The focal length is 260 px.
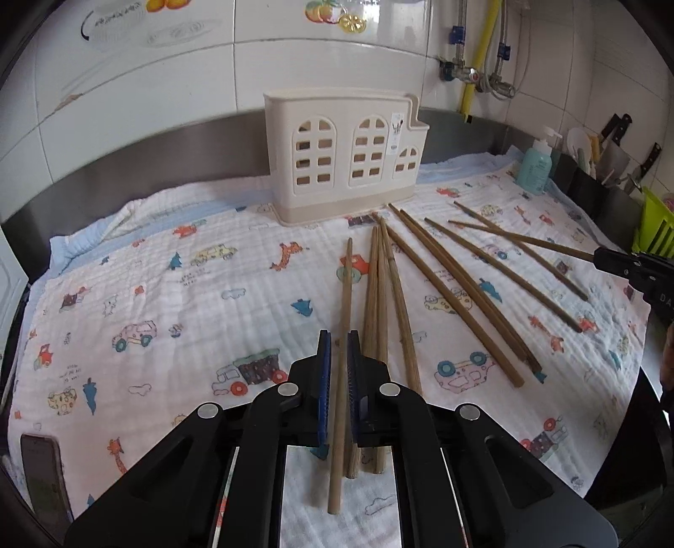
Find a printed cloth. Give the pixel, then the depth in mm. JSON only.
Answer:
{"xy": [169, 304], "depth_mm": 193}

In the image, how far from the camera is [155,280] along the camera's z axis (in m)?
0.211

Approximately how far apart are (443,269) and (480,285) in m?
0.040

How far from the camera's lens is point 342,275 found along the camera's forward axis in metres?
0.231

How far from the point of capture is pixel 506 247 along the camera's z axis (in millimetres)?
279

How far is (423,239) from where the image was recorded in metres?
0.268

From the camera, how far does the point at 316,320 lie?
0.640 feet

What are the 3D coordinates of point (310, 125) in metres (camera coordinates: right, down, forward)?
(-0.028, -0.135, 0.211)

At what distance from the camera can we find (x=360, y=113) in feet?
0.718

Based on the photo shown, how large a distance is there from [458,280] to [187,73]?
414 mm

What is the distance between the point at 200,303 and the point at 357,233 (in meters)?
0.172

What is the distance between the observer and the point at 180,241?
0.255 metres

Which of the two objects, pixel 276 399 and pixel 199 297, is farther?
pixel 199 297

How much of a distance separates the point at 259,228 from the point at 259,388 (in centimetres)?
17.9

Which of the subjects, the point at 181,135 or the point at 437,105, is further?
the point at 437,105

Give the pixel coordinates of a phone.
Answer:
(42, 476)

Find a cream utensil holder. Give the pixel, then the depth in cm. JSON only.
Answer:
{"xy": [343, 158], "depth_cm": 25.0}

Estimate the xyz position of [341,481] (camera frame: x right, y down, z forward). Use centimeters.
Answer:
(0.1, 11.9, 11.3)

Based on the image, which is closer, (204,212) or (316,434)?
(316,434)

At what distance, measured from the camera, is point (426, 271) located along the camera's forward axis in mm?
234
